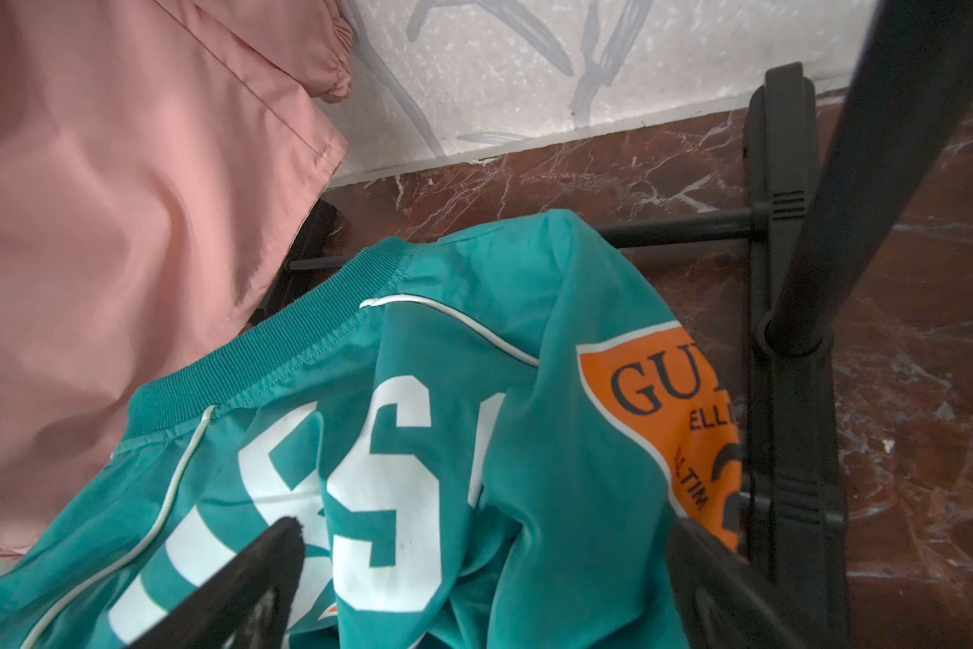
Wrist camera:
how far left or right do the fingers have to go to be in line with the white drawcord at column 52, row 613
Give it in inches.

left: 7.7

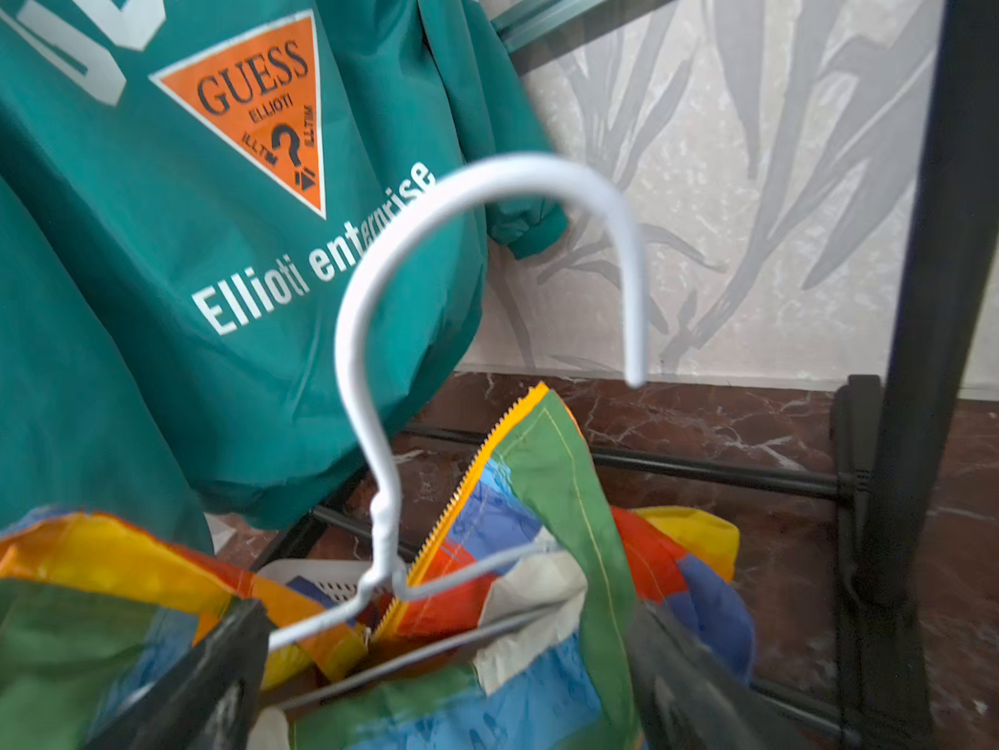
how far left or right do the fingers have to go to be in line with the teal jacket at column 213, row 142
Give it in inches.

left: 5.2

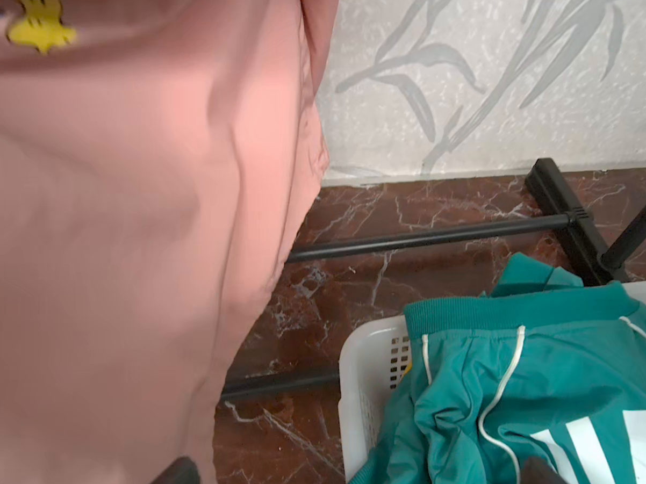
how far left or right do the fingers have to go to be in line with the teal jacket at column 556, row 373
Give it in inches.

right: 5.1

